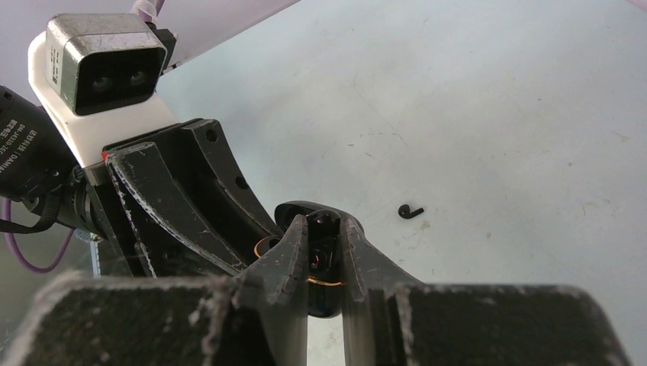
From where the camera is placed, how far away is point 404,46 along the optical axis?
529mm

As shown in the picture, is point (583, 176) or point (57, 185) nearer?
point (57, 185)

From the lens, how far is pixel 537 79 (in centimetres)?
45.1

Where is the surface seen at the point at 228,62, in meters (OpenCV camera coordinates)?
(-0.180, -0.222, 0.603)

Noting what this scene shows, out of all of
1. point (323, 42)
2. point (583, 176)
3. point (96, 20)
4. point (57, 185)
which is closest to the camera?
point (96, 20)

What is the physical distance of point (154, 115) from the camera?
18.7 cm

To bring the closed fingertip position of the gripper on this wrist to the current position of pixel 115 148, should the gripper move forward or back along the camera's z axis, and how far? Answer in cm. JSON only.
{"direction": "forward", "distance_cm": 1.8}

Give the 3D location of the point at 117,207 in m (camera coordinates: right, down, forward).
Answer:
(-0.108, 0.012, 0.170)

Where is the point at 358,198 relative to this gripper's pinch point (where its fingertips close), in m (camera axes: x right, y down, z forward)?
(0.043, 0.002, 0.282)

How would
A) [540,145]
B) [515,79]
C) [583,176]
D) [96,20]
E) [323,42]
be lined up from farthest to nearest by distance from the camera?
1. [323,42]
2. [515,79]
3. [540,145]
4. [583,176]
5. [96,20]

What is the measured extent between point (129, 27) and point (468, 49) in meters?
0.48

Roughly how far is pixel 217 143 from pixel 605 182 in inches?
16.76

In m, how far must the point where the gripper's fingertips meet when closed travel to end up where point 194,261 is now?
0.08

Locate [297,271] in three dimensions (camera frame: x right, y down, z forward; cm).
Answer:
(-0.8, 2.3, 8.7)

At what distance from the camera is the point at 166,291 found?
0.03 m

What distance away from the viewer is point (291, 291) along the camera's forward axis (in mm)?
73

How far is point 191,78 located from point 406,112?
15.79 inches

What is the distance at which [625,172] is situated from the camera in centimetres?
37.4

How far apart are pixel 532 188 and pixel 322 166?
26.5cm

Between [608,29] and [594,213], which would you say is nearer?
[594,213]

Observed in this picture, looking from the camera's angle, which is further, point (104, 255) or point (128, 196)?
point (104, 255)

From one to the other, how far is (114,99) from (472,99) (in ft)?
1.43

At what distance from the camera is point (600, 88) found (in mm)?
426

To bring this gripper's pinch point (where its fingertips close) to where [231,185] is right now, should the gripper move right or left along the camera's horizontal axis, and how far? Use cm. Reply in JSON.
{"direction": "left", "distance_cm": 5.4}

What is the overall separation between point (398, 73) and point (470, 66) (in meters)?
0.10

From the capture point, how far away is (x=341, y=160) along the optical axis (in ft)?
1.51

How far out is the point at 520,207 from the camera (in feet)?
1.25
